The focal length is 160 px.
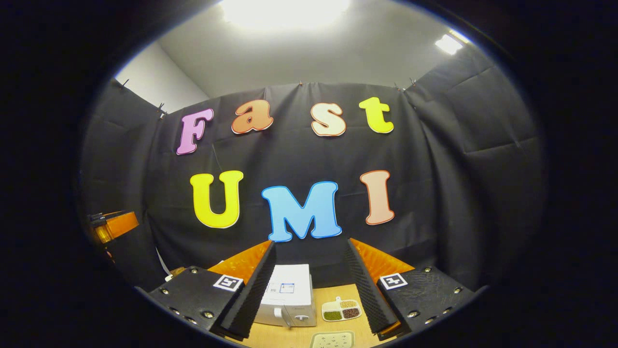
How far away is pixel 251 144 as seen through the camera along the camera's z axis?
0.696 metres

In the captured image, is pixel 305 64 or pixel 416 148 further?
pixel 305 64

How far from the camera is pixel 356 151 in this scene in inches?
29.17

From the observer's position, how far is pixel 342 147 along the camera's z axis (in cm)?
74.3

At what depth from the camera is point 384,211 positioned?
69.0 centimetres

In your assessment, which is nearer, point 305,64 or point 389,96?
point 389,96

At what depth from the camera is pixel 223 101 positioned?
2.467 feet

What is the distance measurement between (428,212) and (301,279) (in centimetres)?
74.9

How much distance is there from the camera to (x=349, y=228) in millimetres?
680

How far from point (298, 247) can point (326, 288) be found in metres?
0.330

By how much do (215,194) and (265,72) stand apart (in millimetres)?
2015

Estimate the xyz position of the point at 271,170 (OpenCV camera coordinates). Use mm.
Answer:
(-181, -33, 706)

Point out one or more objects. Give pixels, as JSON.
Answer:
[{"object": "wooden table", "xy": [289, 336]}, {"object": "microwave", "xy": [289, 295]}, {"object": "pale speckled tray", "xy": [333, 339]}]

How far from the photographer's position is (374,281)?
0.232 ft

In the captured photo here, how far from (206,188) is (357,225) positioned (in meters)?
0.760

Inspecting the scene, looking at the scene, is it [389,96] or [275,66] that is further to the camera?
[275,66]

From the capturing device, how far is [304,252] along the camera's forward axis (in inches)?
25.80

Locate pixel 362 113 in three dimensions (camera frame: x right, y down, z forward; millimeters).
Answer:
(304, -418, 787)
